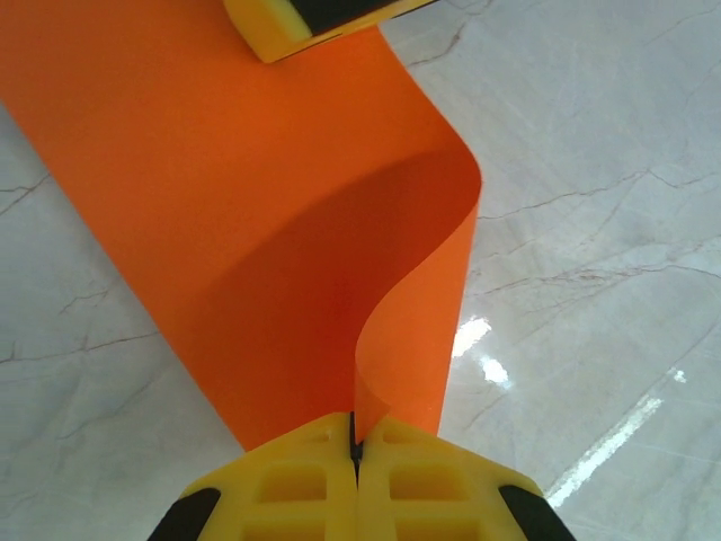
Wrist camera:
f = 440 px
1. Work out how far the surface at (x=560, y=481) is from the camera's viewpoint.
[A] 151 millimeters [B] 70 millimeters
[A]
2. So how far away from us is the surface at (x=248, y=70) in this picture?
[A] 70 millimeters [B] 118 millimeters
[B]
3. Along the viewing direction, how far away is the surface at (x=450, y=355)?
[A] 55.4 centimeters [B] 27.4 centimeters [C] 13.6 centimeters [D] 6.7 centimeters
[C]
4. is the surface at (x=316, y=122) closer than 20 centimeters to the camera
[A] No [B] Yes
[B]
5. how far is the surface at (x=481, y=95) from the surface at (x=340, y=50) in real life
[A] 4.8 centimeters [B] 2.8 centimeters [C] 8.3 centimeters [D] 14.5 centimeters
[A]
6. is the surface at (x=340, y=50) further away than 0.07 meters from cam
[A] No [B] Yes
[B]
